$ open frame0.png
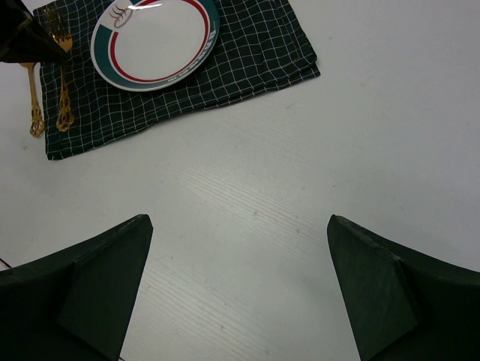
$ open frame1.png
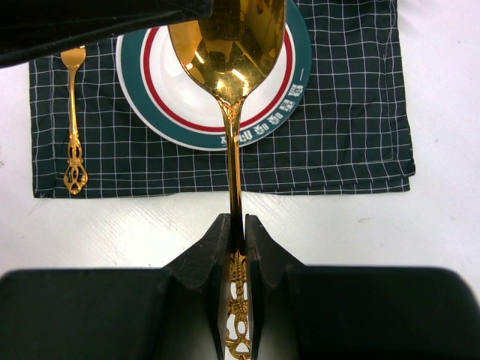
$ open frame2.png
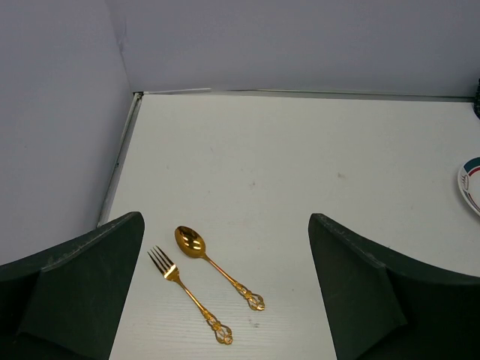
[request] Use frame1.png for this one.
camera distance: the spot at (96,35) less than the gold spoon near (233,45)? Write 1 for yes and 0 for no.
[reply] 1
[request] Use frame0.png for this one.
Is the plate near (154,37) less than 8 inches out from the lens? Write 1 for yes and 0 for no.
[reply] 0
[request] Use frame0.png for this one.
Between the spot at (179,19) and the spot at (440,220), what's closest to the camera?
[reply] spot at (440,220)
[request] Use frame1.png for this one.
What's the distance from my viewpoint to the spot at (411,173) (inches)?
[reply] 12.0
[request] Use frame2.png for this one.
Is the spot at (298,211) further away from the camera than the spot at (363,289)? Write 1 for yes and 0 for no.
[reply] 1
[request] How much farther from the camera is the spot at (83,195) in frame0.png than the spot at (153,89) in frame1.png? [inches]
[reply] 3.4
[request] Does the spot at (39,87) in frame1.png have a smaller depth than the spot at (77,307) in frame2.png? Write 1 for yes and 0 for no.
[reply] 0
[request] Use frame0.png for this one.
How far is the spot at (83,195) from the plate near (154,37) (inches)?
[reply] 10.1
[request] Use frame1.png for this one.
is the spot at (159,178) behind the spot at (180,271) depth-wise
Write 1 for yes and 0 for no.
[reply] 1
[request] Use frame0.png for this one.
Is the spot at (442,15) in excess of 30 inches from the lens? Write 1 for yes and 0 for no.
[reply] 0
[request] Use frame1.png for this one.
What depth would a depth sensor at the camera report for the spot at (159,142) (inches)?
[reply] 12.3
